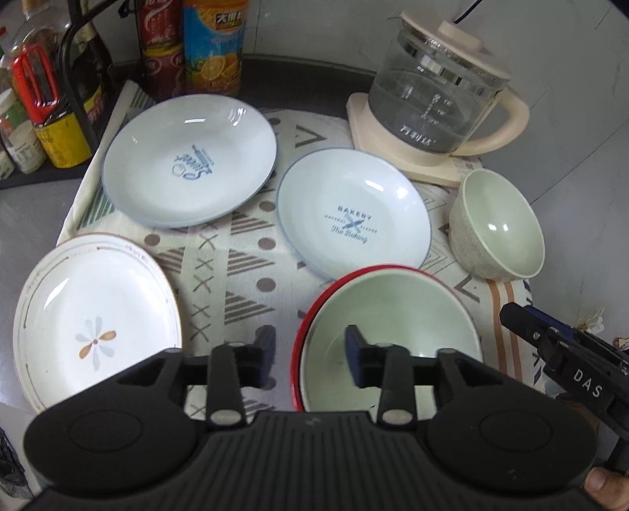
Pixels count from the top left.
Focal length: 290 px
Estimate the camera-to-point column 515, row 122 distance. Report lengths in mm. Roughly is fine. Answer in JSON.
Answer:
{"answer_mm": 283}
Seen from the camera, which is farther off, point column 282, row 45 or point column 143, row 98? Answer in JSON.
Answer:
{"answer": "point column 282, row 45"}
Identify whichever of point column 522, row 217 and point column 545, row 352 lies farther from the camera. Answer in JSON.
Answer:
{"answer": "point column 522, row 217"}
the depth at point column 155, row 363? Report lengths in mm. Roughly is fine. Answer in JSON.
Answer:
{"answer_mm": 83}
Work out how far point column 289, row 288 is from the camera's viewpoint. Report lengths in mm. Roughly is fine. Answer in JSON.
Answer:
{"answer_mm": 279}
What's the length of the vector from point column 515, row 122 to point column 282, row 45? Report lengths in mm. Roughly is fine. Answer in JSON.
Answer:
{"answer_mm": 352}
